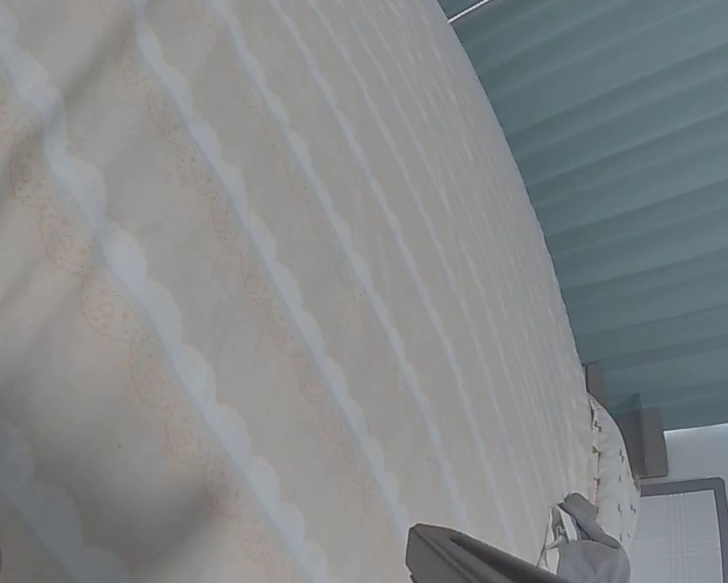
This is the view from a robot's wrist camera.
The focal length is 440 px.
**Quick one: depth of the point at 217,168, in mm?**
about 200 mm

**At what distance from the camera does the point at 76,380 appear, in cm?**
about 11.8 cm

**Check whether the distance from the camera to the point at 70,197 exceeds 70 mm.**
yes

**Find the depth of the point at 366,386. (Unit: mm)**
about 268 mm

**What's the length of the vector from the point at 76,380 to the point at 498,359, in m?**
about 0.495 m

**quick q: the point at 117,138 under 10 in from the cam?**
yes

